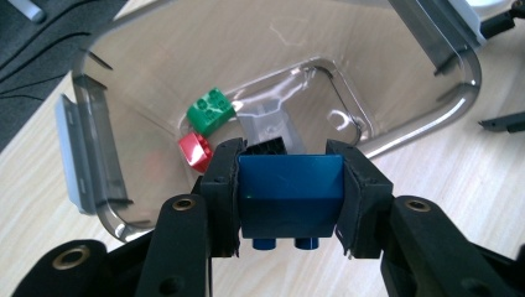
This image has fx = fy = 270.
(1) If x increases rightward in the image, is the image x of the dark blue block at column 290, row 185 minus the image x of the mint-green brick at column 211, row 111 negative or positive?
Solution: positive
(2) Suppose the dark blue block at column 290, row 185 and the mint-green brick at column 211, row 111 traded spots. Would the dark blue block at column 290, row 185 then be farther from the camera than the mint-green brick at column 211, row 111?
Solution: yes
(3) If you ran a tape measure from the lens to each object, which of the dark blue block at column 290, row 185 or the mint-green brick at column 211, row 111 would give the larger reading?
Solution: the mint-green brick
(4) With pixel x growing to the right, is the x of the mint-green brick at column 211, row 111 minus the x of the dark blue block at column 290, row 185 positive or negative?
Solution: negative
